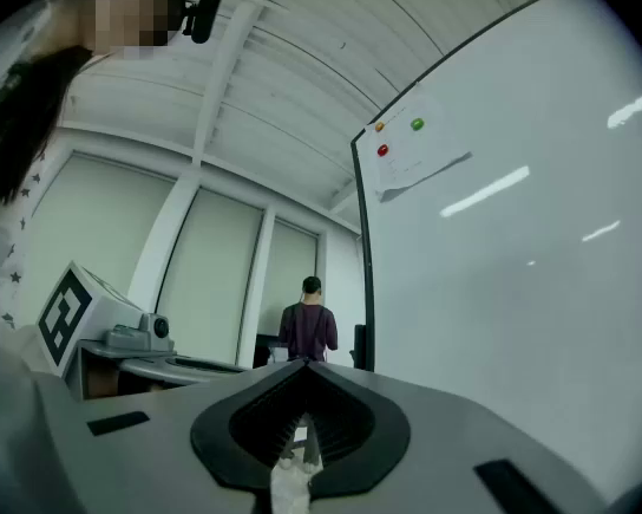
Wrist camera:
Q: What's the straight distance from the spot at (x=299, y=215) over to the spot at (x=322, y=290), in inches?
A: About 36.4 inches.
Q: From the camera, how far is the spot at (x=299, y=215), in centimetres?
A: About 210.6 centimetres.
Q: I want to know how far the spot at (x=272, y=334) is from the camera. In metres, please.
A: About 1.658 metres.
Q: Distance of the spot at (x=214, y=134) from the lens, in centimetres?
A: About 147.5 centimetres.
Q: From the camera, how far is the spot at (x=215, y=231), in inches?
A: About 63.8 inches.
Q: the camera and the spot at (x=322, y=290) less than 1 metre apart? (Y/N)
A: N.
